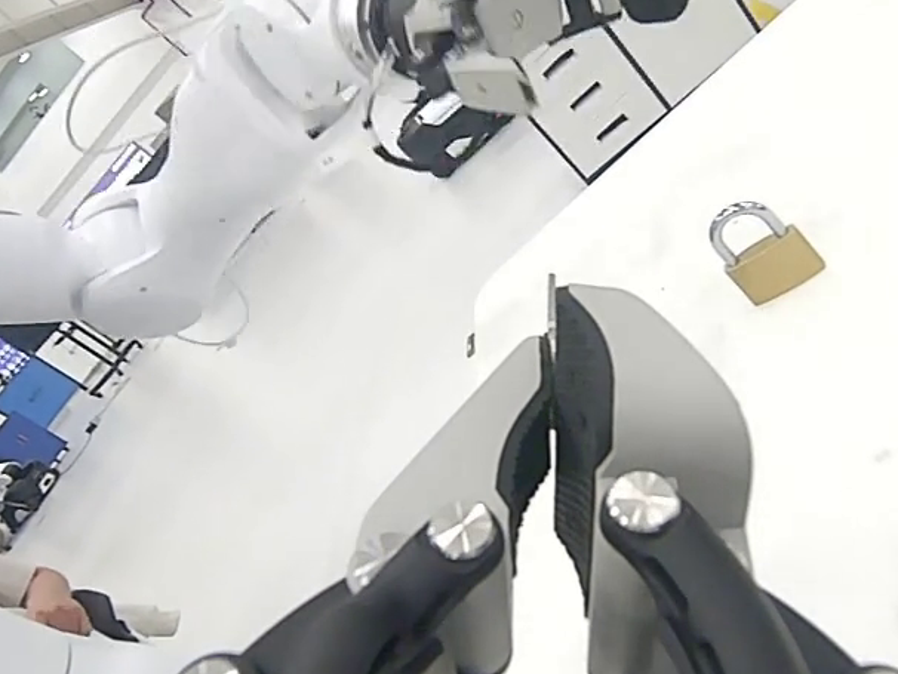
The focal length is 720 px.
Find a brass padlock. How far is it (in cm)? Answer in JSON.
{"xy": [777, 264], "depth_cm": 38.2}
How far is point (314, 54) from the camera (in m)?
0.41
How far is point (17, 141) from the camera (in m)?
5.07
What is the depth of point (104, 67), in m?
5.00
